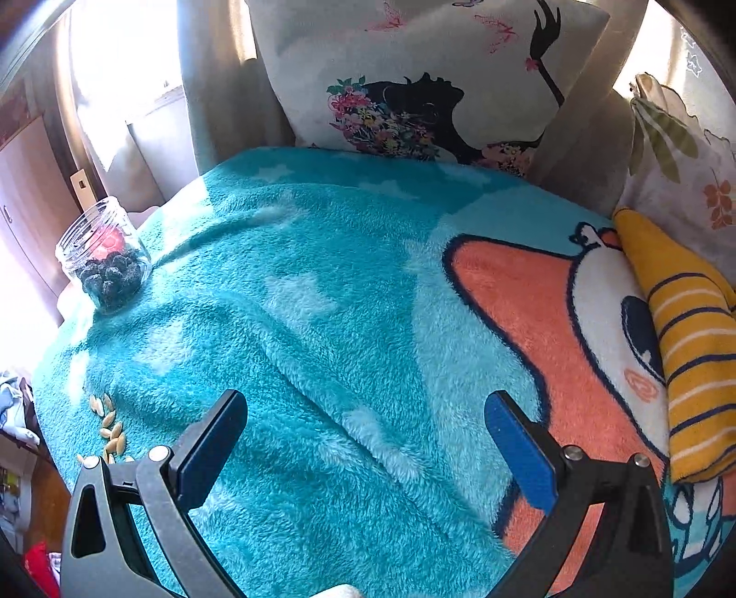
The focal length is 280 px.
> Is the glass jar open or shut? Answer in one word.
Open
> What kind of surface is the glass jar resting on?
It is resting on a fluffy turquoise blanket with pale stars and a cartoon design.
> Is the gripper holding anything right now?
No, its jaws are open with nothing held between them.
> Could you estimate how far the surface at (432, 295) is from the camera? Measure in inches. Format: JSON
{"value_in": 7.4}
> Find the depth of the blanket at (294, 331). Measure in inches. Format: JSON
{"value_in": 6.8}
